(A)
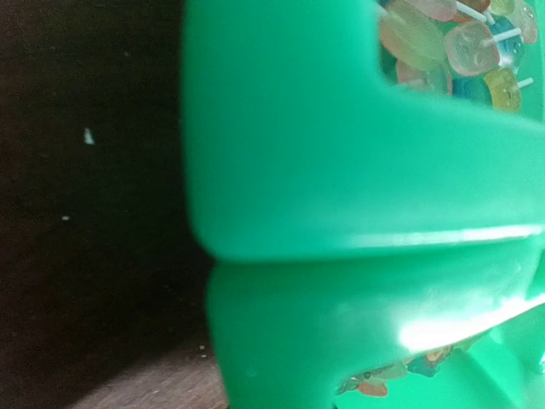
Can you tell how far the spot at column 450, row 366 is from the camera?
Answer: 0.13 metres
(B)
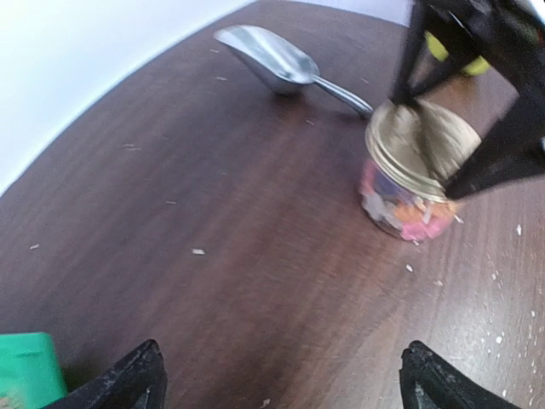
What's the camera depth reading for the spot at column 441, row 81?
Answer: 0.17 metres
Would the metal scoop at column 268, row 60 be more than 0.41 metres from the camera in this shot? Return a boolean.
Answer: false
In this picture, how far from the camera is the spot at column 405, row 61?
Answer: 0.16 metres
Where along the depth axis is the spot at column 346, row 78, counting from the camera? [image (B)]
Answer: 0.31 metres
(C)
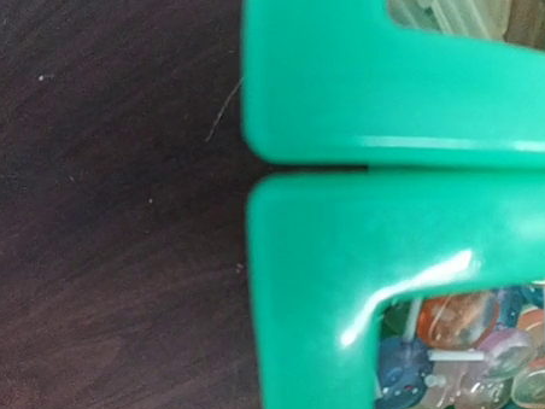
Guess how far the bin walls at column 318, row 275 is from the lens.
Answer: 0.04 metres
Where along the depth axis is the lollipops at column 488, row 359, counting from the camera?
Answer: 0.10 metres
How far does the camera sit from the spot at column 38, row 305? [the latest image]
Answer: 0.19 metres
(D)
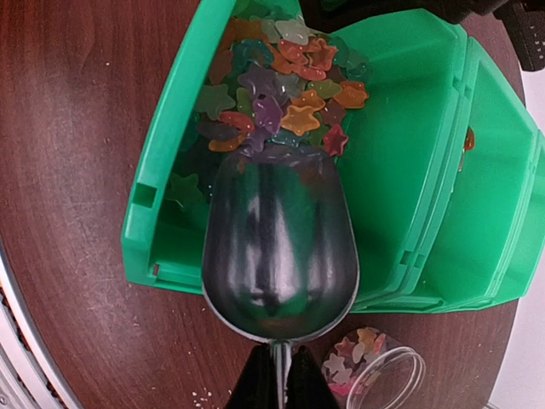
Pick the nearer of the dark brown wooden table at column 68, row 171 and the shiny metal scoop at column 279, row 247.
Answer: the shiny metal scoop
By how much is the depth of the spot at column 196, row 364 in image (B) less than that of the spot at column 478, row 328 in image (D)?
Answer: 0.20 metres
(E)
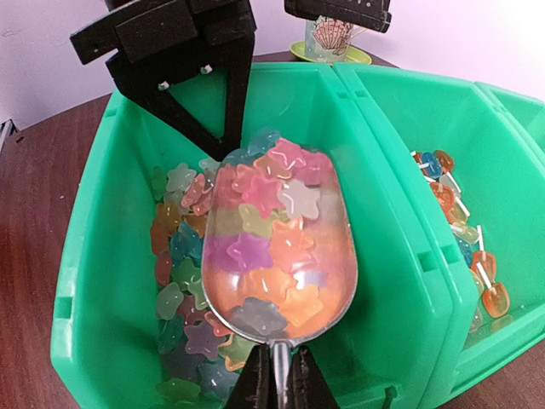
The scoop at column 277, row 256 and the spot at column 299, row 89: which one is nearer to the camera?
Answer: the scoop at column 277, row 256
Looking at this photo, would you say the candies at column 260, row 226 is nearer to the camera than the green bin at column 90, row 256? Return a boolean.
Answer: false
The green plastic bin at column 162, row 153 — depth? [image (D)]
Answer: 0.08 metres
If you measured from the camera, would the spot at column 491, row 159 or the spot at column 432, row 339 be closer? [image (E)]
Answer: the spot at column 432, row 339
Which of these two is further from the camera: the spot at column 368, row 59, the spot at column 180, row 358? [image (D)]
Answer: the spot at column 180, row 358
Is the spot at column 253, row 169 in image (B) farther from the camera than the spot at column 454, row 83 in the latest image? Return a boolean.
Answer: true
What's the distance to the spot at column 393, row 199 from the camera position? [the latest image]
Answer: 0.09 metres
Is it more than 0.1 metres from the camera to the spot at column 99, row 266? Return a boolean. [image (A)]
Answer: false
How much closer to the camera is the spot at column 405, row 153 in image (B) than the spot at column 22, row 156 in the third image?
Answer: 0.03 metres
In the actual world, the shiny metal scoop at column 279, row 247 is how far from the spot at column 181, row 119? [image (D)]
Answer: 0.05 metres
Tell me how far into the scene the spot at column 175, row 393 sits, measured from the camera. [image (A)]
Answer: 0.10 metres
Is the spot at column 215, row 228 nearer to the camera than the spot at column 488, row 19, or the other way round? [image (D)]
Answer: the spot at column 215, row 228
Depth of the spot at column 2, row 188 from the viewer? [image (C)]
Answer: 0.19 metres
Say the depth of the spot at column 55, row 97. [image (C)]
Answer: 0.18 metres
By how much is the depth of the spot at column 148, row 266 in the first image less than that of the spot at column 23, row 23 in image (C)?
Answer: 0.10 metres
